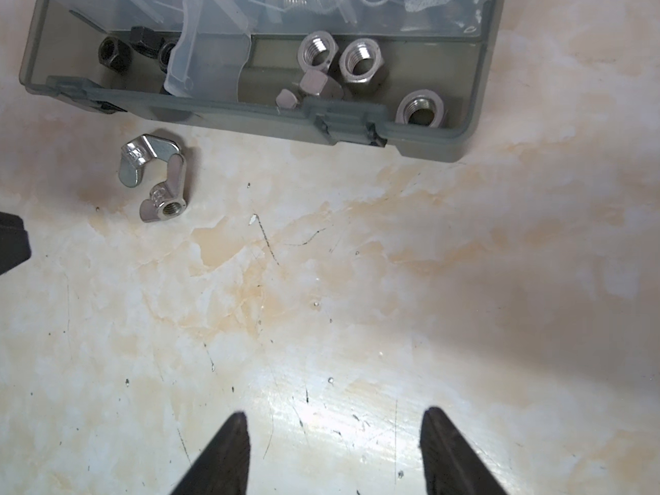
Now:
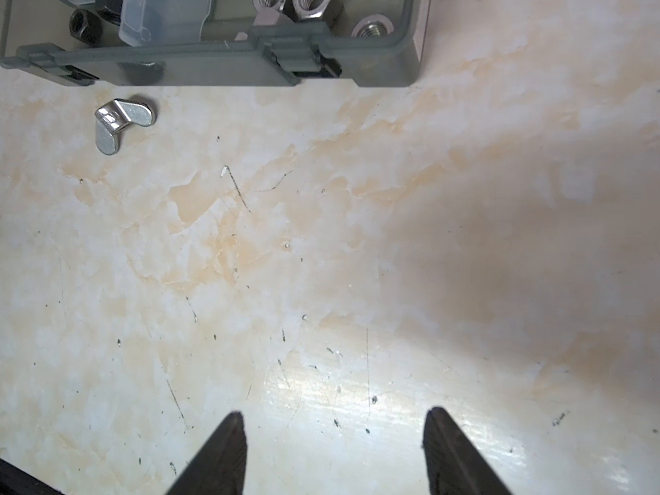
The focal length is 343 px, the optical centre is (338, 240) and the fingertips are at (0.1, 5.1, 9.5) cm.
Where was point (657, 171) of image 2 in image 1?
out of view
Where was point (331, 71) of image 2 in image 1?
[379, 143]
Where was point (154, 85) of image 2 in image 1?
[183, 124]
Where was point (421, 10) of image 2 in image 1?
[481, 106]
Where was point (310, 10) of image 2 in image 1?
[357, 75]
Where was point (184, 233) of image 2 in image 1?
[206, 277]
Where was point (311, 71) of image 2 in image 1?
[360, 142]
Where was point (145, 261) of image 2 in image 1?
[162, 301]
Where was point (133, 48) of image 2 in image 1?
[176, 97]
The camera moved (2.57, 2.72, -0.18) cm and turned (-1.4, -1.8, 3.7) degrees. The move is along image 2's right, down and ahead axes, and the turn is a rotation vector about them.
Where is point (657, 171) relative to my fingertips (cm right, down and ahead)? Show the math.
Match in image 1: out of view, so can't triangulate
Depth ≈ 13.9 cm
Right of the camera ≈ 13.0 cm
Down from the camera ≈ -2.6 cm
From the fingertips = (right, down, depth) − fingertips = (13.0, -2.6, 13.9) − (0.1, 5.1, 9.5) = (12.9, -7.7, 4.4) cm
Between the fingers? no
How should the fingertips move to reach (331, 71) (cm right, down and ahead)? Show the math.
Match in image 1: (379, 143)
Lens distortion: small, but non-square pixels can throw off triangulation
Depth ≈ 16.6 cm
Right of the camera ≈ -0.3 cm
Down from the camera ≈ -7.6 cm
From the fingertips = (right, down, depth) − fingertips = (-0.3, -7.6, 16.6) − (0.1, 5.1, 9.5) = (-0.4, -12.7, 7.1) cm
Between the fingers? no
